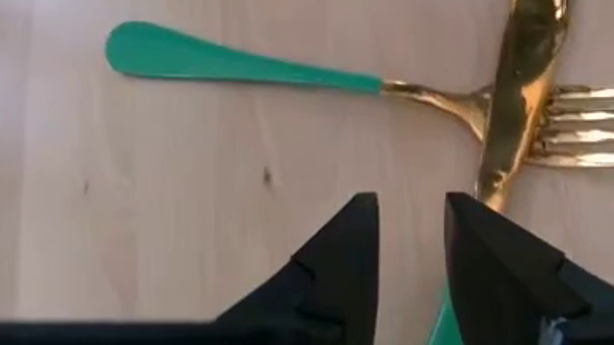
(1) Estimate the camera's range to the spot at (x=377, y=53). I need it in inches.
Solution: 7.0 inches from the camera.
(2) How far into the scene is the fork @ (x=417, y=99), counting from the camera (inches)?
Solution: About 6.5 inches from the camera.
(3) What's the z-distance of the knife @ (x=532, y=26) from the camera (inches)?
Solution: Its depth is about 6.1 inches.
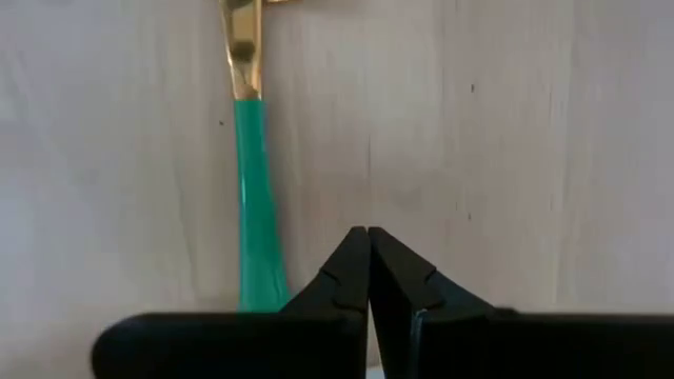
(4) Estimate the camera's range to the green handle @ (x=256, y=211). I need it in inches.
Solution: 4.8 inches from the camera.
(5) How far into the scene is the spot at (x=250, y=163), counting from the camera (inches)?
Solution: About 4.7 inches from the camera.
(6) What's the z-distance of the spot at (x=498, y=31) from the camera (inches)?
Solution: Its depth is about 4.8 inches.
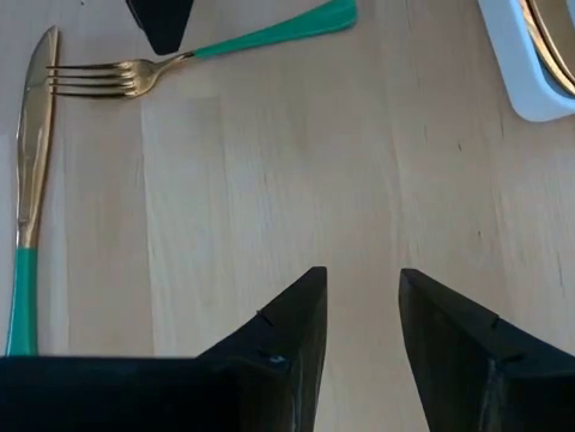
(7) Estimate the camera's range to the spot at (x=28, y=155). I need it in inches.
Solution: 9.1 inches from the camera.
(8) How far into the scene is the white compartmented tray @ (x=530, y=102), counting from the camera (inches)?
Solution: About 6.9 inches from the camera.
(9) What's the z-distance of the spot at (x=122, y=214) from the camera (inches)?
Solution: Its depth is about 8.6 inches.
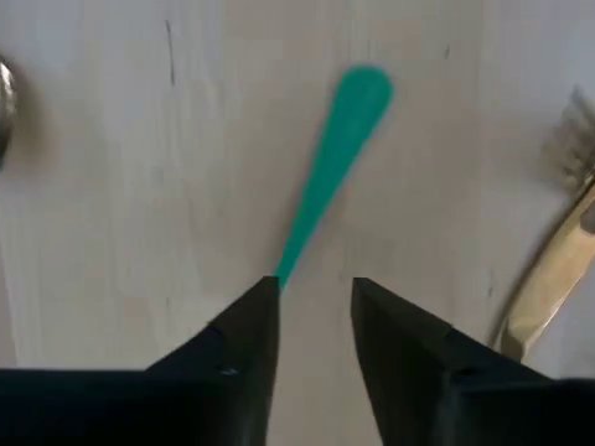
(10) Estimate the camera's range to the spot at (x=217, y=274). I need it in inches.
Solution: 6.3 inches from the camera.
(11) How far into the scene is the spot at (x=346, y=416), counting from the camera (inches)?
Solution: About 6.9 inches from the camera.
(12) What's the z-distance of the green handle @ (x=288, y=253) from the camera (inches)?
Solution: Its depth is about 6.3 inches.
